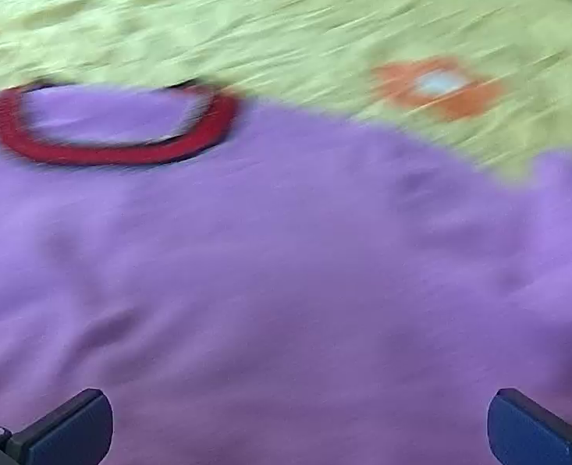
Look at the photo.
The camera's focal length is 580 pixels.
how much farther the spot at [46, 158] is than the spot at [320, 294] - 0.08m.
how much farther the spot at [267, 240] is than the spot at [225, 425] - 0.07m.
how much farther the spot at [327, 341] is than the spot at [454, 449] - 0.04m.
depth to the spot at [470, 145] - 0.35m.
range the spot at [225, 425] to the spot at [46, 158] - 0.21m.
